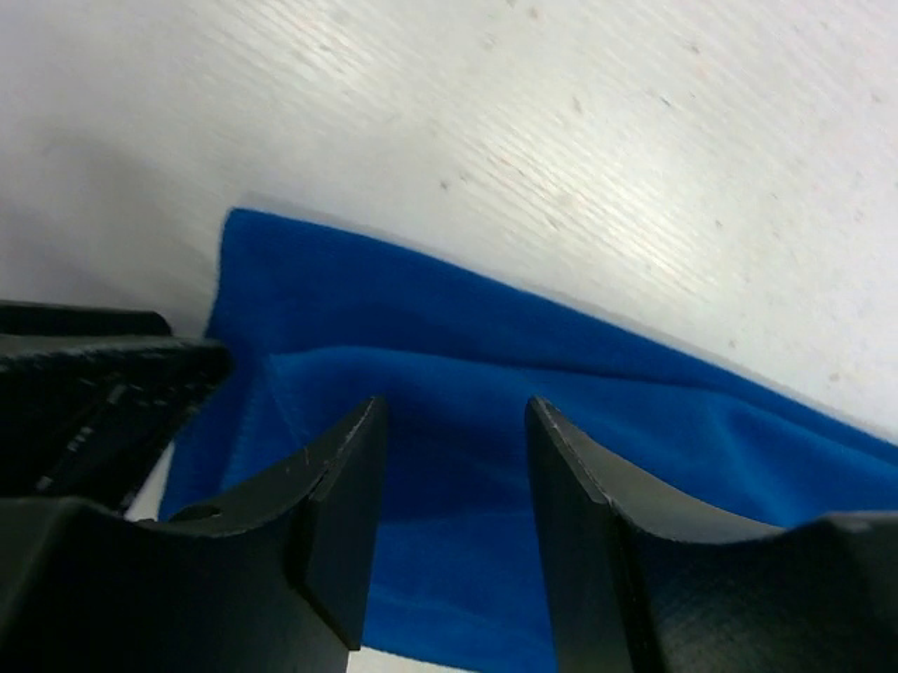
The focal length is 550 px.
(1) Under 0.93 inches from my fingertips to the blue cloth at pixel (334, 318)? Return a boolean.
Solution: False
